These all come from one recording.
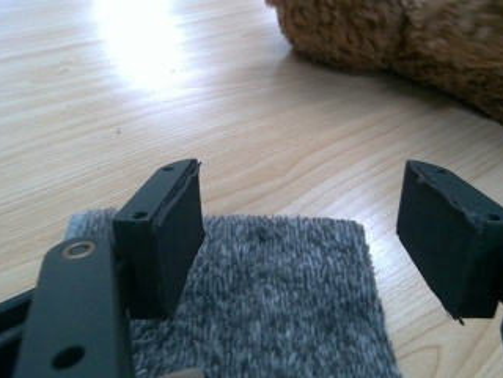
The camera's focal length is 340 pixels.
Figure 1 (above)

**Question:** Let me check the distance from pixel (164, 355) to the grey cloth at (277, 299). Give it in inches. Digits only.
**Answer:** 1.9

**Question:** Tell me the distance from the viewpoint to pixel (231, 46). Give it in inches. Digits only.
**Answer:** 12.3

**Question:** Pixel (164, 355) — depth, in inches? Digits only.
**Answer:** 5.2

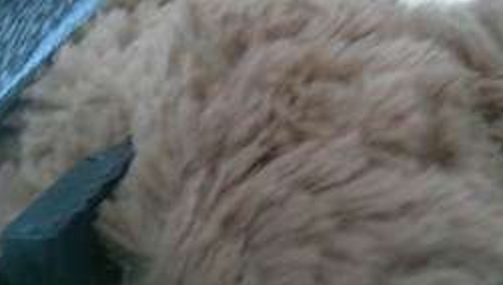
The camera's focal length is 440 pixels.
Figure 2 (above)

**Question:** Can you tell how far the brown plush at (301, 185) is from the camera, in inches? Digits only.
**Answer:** 2.8

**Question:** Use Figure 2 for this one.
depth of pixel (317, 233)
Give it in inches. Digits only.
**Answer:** 2.7

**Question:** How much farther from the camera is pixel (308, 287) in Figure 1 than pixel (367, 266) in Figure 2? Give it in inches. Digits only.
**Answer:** 3.1

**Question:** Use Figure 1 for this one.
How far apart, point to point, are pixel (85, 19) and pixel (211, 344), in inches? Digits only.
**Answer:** 13.2

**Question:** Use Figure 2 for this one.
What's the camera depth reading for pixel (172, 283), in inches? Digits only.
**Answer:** 2.7

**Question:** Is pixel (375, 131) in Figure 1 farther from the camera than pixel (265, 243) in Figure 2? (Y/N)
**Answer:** Y

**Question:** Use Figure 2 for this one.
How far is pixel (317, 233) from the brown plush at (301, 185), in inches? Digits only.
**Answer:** 0.3

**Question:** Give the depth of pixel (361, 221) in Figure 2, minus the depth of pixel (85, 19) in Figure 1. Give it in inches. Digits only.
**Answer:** -10.7

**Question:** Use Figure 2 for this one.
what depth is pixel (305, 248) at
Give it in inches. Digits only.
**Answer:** 2.7

